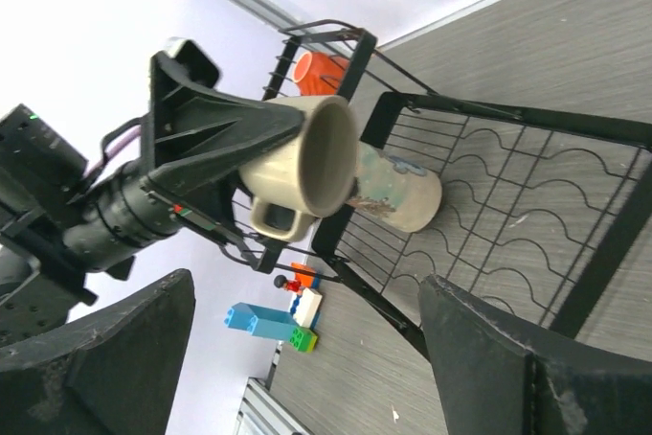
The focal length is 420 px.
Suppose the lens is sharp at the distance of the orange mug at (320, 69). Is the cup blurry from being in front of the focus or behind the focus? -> in front of the focus
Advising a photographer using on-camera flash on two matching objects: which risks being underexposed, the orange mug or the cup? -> the orange mug
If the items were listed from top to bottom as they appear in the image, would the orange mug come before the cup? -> yes
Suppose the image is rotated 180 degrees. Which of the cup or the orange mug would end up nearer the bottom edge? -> the orange mug
